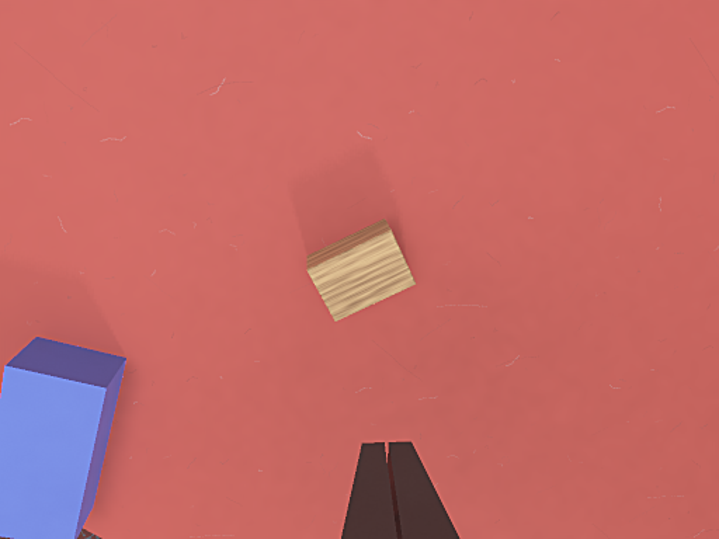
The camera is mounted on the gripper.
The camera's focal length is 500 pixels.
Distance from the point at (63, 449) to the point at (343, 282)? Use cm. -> 16.4
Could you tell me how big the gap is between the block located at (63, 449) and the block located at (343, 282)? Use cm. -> 11.2
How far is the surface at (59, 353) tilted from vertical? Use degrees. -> 0
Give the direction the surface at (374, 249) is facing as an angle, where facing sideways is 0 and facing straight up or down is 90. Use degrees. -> 89
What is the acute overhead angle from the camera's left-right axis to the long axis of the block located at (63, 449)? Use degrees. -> 71
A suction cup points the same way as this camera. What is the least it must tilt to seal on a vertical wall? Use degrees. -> 69
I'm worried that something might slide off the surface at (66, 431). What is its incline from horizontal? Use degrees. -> 0
